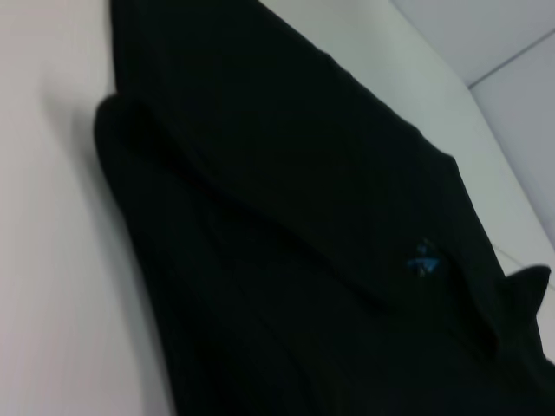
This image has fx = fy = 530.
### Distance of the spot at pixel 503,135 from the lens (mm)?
about 1080 mm

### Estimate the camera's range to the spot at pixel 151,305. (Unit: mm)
about 204 mm

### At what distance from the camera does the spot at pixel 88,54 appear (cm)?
about 25.5 cm

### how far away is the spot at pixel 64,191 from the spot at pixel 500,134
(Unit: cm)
about 104.7 cm

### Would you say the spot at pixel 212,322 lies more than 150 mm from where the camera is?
yes

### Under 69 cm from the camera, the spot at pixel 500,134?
no

